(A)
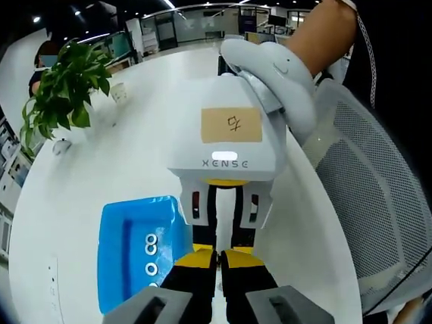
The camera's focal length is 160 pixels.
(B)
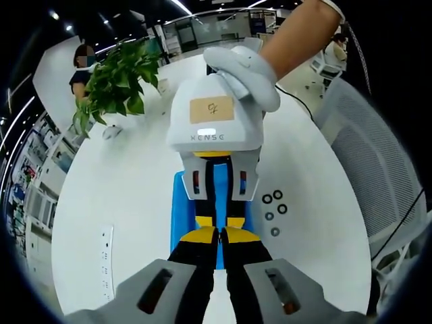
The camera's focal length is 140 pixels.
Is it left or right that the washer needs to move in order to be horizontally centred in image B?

left

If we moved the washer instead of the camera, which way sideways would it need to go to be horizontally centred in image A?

right

